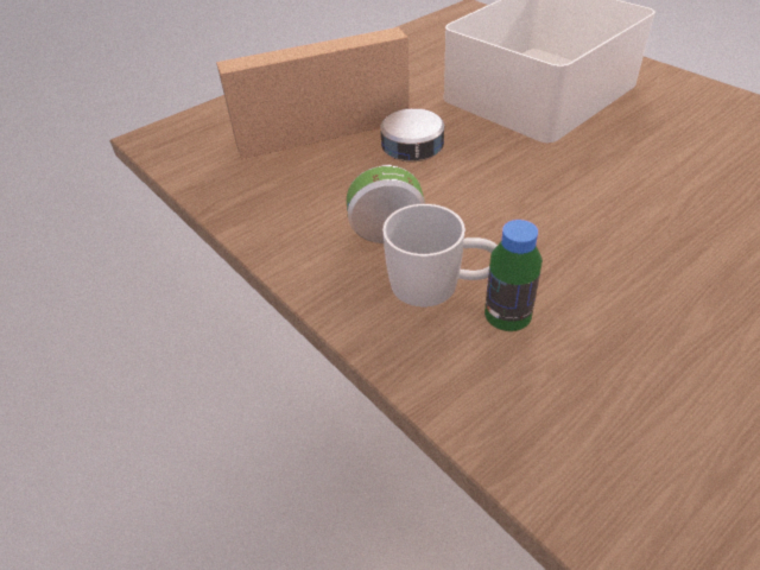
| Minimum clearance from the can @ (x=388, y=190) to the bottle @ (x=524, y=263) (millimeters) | 115 |
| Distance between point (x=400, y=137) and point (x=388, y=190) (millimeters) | 176 |
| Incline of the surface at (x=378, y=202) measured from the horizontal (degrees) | 90 |
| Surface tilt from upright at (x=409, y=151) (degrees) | 0 |
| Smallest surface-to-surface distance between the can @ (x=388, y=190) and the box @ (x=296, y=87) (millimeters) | 201 |
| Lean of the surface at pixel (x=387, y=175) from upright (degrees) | 84 |
